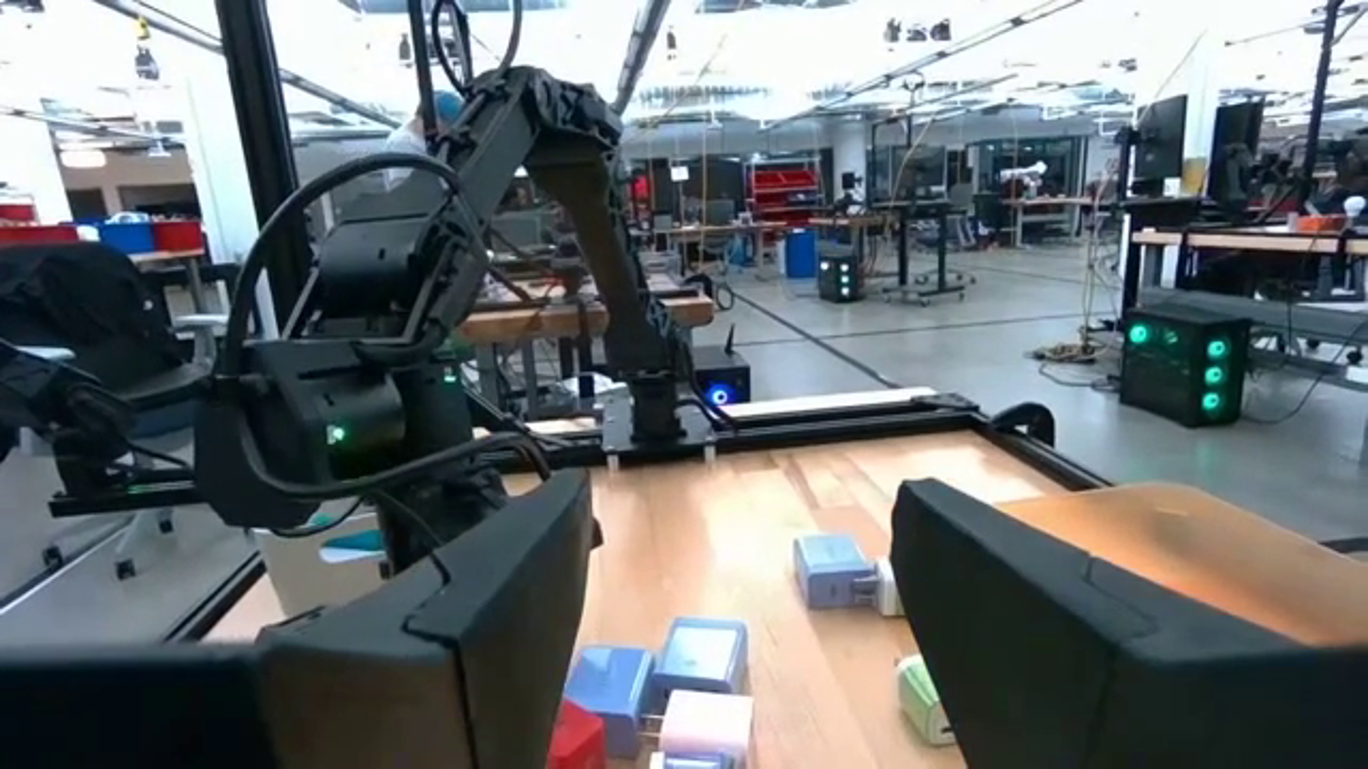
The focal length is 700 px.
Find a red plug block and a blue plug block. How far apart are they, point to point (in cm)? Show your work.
Red plug block: pixel (578, 738), depth ≈ 31.6 cm
Blue plug block: pixel (700, 665), depth ≈ 38.4 cm
Difference in the image plane ≈ 5.8 cm
Depth difference = 38.4 - 31.6 = 6.8 cm
Distance = √(difference in the image plane² + depth difference²) = √(5.8² + 6.8²) = 8.9 cm
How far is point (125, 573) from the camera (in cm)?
237.5
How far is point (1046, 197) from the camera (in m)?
5.513
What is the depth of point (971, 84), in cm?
541.0
